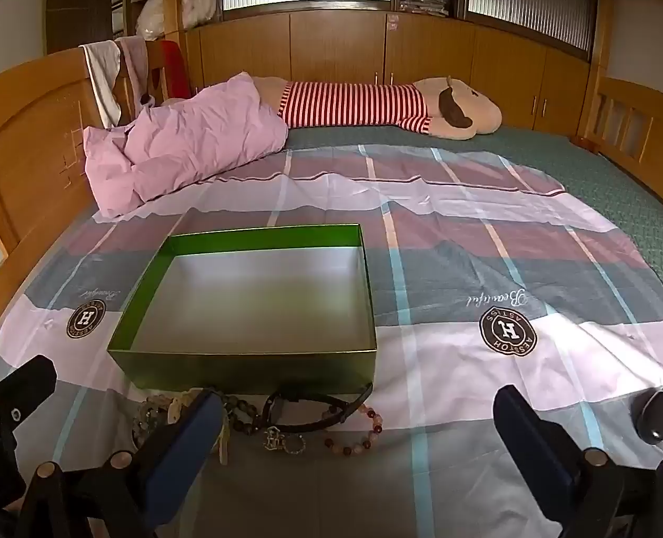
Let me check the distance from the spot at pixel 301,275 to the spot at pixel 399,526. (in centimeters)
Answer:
33.6 centimeters
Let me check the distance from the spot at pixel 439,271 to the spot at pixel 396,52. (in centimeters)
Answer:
112.2 centimeters
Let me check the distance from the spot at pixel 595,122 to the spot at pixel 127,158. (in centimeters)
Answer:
194.7 centimeters
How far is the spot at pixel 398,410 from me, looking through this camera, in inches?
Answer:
11.4 inches
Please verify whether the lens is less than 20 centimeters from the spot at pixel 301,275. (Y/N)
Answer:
N
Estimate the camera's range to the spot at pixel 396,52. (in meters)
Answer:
1.105 meters
